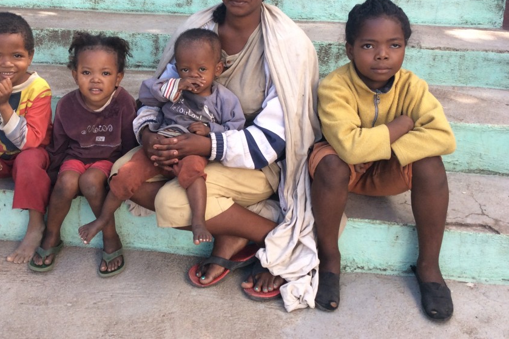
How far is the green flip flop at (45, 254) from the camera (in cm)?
248.6
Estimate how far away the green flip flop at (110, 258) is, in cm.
248.4
